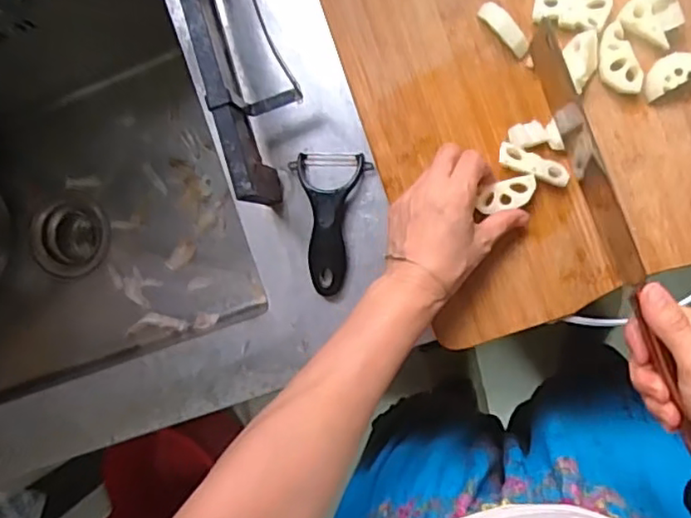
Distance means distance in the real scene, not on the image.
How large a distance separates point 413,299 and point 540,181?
15.3 cm

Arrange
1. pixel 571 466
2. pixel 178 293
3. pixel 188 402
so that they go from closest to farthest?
pixel 571 466 < pixel 188 402 < pixel 178 293

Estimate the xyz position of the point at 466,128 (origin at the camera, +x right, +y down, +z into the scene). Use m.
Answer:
(0.100, -0.108, 0.515)

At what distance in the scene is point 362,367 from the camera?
0.40 m

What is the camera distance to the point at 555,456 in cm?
53.5

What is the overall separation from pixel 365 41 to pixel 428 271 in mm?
212

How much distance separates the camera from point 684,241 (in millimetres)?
491

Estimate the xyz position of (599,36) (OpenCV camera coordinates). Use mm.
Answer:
(200, -175, 488)

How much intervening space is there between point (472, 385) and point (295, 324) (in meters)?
0.86

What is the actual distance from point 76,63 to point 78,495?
59.8 centimetres

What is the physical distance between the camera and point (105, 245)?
825mm

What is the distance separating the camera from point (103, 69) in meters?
0.91

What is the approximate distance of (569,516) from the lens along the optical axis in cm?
42.8

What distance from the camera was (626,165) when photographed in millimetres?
495

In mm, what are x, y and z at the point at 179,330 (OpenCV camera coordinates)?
(-209, 91, 795)

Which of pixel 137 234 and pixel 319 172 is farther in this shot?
pixel 137 234

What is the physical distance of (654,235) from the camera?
493mm

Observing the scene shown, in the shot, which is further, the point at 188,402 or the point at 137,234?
the point at 137,234

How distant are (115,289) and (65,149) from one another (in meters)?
0.23

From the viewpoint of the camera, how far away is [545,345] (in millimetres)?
1325

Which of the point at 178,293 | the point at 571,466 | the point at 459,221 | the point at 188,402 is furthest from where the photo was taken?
the point at 178,293

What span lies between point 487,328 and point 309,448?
213mm

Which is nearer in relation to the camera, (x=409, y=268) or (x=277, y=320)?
(x=409, y=268)
